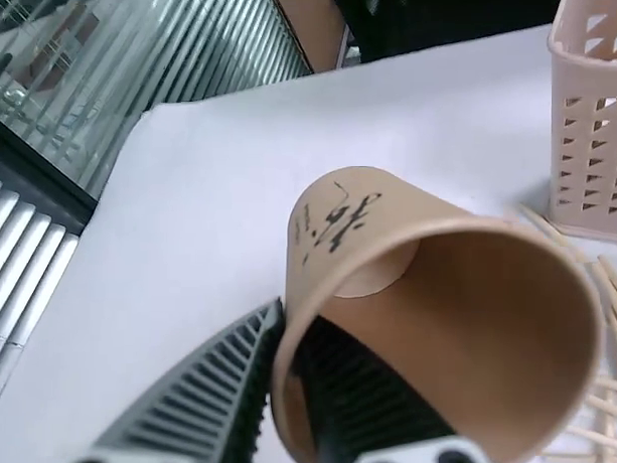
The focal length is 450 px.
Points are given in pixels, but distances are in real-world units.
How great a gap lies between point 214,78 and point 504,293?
841 mm

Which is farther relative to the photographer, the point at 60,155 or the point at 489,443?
the point at 60,155

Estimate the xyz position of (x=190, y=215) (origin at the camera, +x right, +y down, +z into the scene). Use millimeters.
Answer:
(-134, -18, 517)

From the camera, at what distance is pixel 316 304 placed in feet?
0.343

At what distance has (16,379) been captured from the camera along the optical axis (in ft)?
1.613

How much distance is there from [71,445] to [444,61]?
529 mm

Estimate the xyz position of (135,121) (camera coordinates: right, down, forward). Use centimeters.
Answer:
(-27.0, -17.2, 71.2)

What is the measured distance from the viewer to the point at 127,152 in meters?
0.650

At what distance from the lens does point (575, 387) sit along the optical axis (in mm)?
124

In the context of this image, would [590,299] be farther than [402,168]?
No

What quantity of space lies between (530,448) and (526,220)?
0.264 metres

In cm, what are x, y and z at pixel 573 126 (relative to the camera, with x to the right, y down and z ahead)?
(14.9, -5.9, 25.6)

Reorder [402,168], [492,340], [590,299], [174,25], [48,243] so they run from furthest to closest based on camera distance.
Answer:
1. [174,25]
2. [48,243]
3. [402,168]
4. [492,340]
5. [590,299]

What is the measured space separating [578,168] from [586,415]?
0.147 metres

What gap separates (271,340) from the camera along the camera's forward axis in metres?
0.117

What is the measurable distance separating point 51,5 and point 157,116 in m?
0.185

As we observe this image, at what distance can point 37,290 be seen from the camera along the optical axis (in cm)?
54.5

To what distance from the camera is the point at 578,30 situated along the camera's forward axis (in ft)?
0.893

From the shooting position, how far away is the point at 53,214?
0.553 meters

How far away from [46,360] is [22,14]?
1.357ft

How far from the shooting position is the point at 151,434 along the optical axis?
0.083m

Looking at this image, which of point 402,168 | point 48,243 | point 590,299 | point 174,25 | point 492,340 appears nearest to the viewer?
point 590,299

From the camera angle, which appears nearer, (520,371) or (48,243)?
(520,371)
